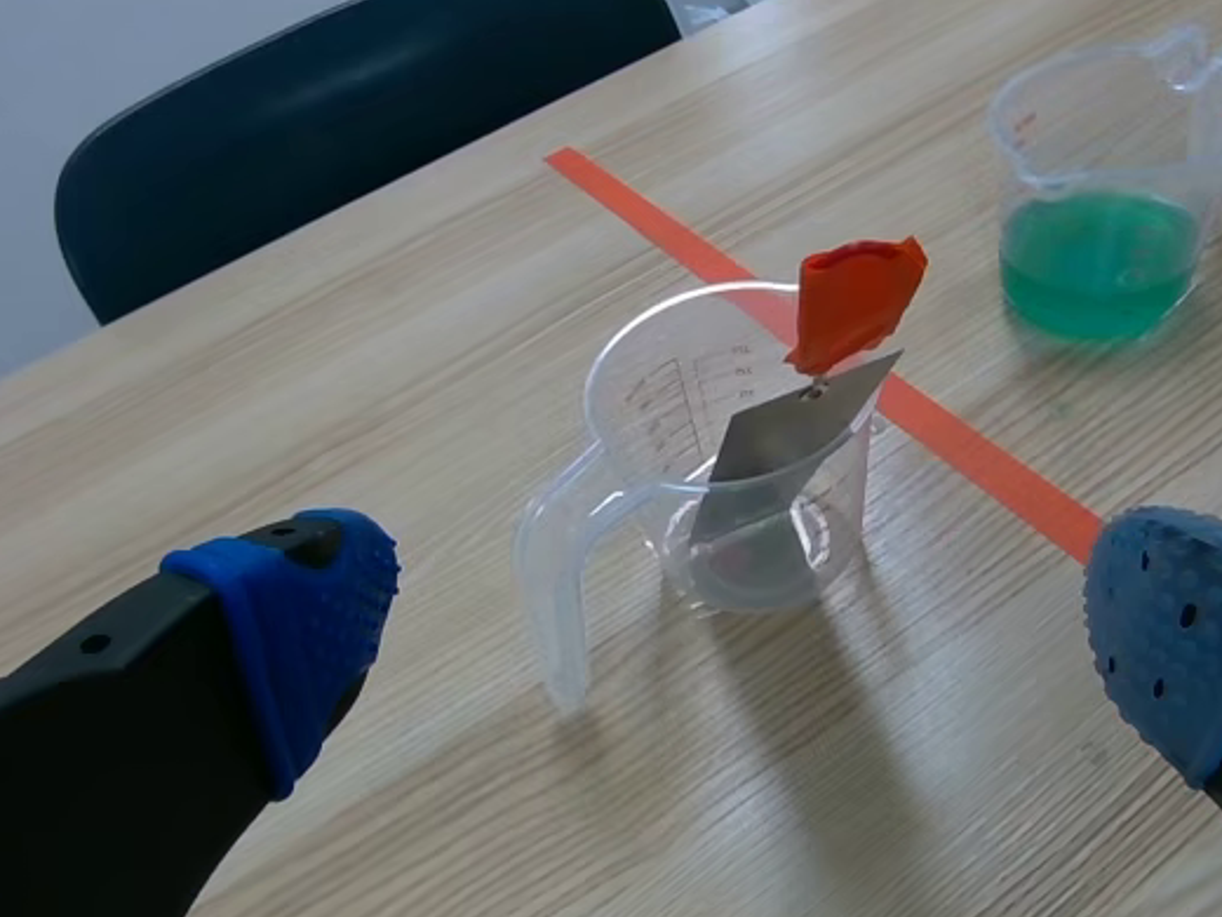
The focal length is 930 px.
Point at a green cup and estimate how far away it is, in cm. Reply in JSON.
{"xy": [1108, 177], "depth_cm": 32.5}
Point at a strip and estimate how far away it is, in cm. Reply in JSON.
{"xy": [734, 459], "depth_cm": 25.5}
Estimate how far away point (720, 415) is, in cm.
34.6
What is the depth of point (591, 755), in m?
0.308
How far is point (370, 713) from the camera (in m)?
0.336
